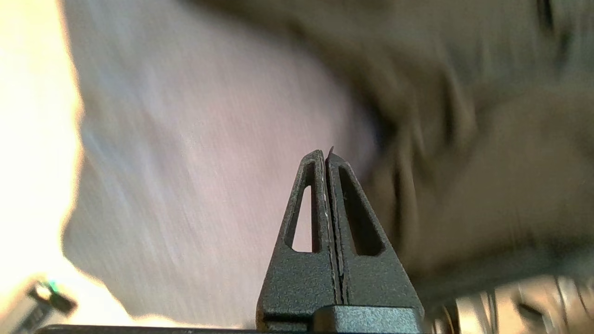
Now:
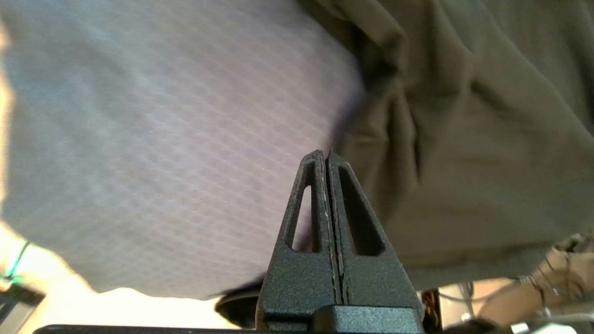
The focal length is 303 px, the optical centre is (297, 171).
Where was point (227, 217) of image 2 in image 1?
[251, 261]
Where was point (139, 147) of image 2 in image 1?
[179, 198]
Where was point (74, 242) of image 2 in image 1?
[117, 276]
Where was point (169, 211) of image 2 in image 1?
[200, 253]
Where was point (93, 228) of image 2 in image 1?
[135, 264]
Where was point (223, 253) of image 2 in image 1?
[246, 292]
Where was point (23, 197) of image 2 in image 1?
[79, 236]
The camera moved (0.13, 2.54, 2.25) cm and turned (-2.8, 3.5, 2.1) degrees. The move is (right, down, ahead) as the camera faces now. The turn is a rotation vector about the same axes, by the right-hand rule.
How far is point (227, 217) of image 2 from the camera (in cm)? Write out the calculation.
Match in image 1: (251, 261)
Lens distortion: small
With the camera's turn undone = (251, 261) rotated by (2.8, -3.5, -2.1) degrees = (236, 248)
Shift in y = 248 - 217 = 31 px
Pixels from centre = 248 - 171 = 77 px
Depth = (focal length × move down - pixels from centre × move ahead) / shift = (303 × 2.54 - 77 × 2.25) / 31 = (769.62 - 173.25) / 31 = 596.37 / 31 = 19.2 cm
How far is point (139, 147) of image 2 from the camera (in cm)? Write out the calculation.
Match in image 1: (179, 198)
Lens distortion: small
With the camera's turn undone = (179, 198) rotated by (2.8, -3.5, -2.1) degrees = (158, 188)
Shift in y = 188 - 147 = 41 px
Pixels from centre = 188 - 171 = 17 px
Depth = (focal length × move down - pixels from centre × move ahead) / shift = (303 × 2.54 - 17 × 2.25) / 41 = (769.62 - 38.25) / 41 = 731.37 / 41 = 17.8 cm
